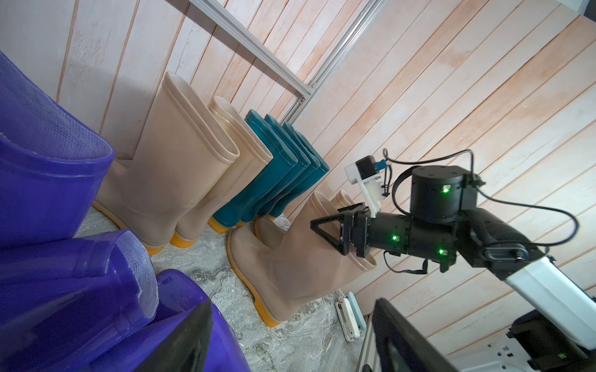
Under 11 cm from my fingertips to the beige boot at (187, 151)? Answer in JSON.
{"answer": false}
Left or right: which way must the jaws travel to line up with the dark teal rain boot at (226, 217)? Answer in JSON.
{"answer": "left"}
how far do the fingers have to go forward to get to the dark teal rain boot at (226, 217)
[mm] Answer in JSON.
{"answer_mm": 360}
